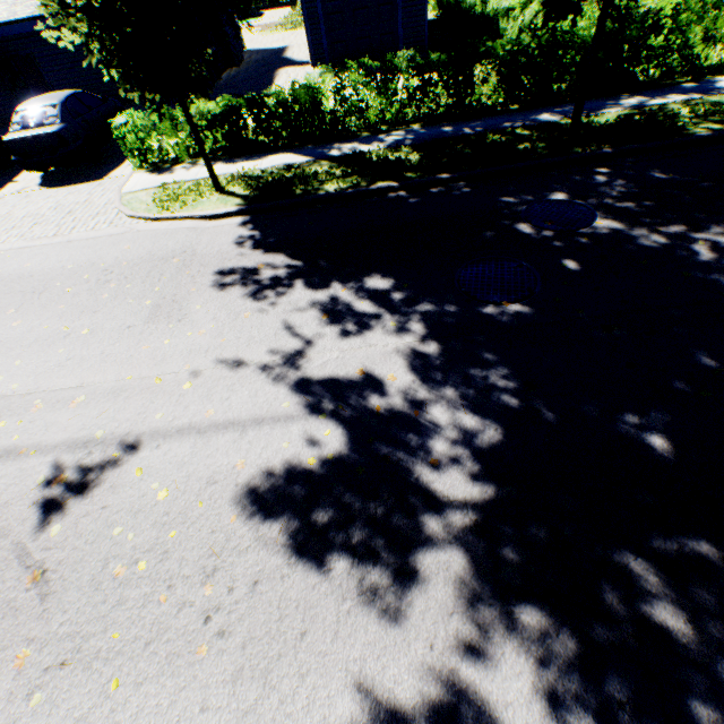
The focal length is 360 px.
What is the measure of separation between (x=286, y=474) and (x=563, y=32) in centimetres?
1181

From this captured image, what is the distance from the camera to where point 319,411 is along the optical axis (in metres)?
4.10

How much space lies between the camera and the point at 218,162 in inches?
383

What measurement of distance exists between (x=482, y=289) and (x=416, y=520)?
3.35 metres

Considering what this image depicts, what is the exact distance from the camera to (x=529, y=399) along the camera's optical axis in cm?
385

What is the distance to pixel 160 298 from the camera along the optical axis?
19.7 ft

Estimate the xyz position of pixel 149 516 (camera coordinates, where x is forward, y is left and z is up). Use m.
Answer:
(3.54, 2.07, -1.51)

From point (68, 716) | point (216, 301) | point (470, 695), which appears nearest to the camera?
point (470, 695)

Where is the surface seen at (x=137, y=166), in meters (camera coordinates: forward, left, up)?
(10.13, 6.29, 5.46)

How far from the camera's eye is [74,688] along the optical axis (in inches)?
107

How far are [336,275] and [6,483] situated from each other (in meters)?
4.81

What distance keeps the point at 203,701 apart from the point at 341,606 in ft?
3.67

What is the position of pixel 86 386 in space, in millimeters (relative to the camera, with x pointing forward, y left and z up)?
(4844, 3686, -325)

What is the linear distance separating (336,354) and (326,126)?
28.2 ft

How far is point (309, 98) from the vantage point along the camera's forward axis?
30.3 ft

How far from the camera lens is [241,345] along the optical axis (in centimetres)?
499

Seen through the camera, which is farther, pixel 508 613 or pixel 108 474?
pixel 108 474

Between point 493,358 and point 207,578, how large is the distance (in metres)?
3.65

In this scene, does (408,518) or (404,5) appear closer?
(408,518)

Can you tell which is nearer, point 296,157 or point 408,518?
point 408,518

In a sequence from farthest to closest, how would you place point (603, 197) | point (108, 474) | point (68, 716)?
point (603, 197), point (108, 474), point (68, 716)

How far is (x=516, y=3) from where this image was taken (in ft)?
41.8

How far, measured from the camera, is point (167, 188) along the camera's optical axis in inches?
345
